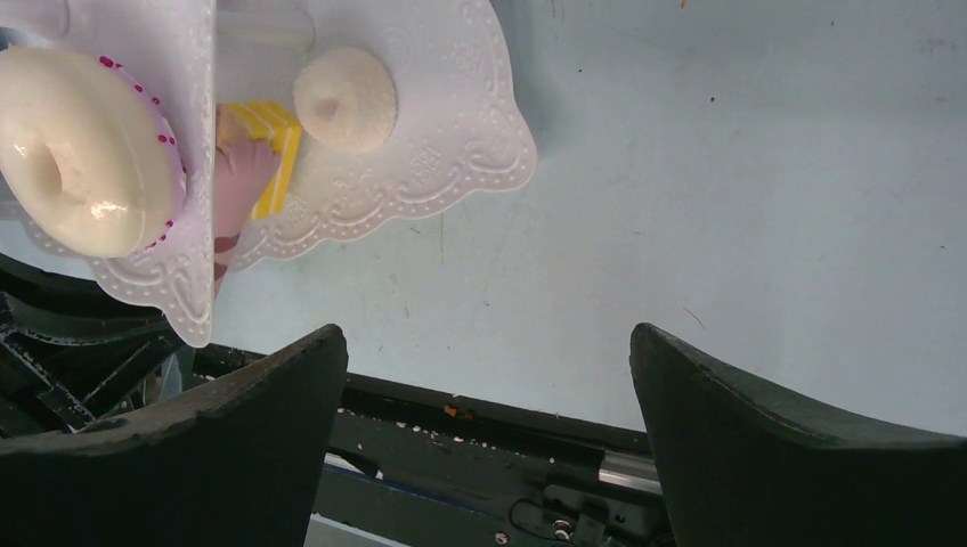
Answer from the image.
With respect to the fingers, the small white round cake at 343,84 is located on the left.
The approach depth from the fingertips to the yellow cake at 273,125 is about 16 centimeters.
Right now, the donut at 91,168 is 13 centimeters from the gripper tips.
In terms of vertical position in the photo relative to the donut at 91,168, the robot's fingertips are further down.
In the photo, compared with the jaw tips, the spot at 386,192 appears higher.
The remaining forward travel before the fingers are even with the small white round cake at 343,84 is 16 centimeters.
